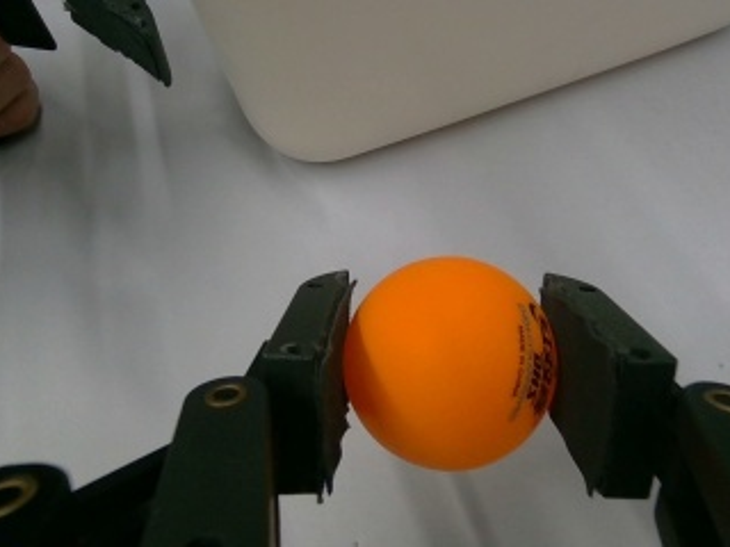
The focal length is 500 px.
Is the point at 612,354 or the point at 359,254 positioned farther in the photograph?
the point at 359,254

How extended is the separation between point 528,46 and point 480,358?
0.524 ft

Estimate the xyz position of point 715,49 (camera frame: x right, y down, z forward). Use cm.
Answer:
(16.6, -10.7, 22.3)

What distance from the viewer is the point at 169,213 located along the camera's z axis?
0.700ft

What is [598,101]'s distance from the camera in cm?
21.6

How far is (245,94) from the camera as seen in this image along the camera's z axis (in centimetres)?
18.0

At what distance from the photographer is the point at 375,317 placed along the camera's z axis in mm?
75

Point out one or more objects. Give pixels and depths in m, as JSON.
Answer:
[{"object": "orange ball", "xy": [445, 363], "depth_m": 0.068}]

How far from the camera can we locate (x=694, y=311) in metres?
0.163

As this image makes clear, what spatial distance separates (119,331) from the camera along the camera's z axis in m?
0.189

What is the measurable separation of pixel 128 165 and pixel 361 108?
115 mm

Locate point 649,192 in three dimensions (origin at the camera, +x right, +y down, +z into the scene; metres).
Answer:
(0.113, -0.032, 0.189)

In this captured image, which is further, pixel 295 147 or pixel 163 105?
pixel 163 105

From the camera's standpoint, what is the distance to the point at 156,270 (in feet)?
0.657

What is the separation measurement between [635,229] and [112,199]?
0.216 m

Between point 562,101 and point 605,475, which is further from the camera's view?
point 562,101

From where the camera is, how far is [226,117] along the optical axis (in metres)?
0.238

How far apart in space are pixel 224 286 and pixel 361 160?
0.255 feet
